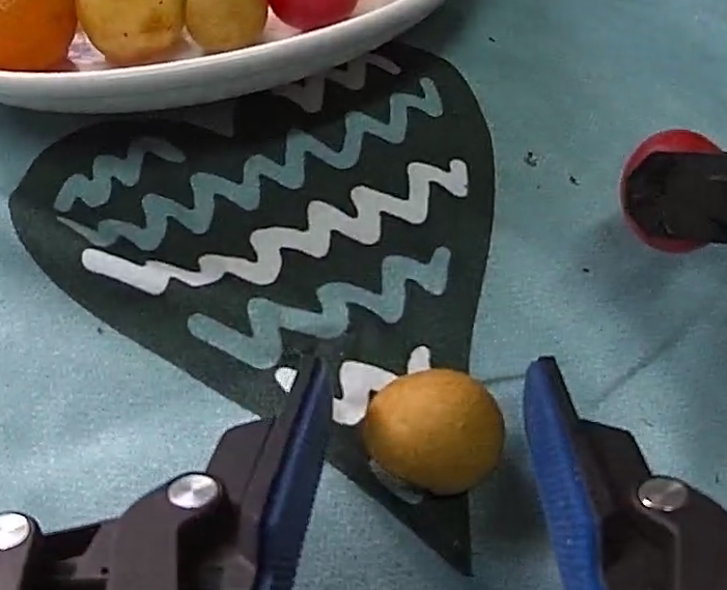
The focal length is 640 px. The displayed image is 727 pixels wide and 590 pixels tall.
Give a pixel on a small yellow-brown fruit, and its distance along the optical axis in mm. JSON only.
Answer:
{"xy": [434, 429], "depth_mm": 119}

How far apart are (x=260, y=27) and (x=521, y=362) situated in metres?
0.13

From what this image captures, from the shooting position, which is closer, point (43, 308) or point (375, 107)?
point (43, 308)

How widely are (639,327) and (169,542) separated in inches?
4.96

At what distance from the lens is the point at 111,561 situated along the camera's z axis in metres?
0.07

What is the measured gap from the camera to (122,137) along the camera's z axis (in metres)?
0.18

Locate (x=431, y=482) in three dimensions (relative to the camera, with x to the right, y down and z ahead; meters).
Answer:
(0.013, 0.037, 0.120)

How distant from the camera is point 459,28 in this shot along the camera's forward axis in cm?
21.7

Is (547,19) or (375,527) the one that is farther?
(547,19)

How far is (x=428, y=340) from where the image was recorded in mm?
152

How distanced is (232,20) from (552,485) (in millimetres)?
158

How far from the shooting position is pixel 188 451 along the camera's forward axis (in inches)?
5.30

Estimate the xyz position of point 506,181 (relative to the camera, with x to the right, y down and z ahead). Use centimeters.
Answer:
(4.2, -3.3, 18.1)

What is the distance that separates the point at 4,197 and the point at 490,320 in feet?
0.45

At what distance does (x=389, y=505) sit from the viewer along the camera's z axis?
12.9 cm

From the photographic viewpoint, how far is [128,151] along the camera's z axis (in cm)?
18.0

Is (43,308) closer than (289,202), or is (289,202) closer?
(43,308)

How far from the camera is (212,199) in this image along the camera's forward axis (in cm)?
17.5
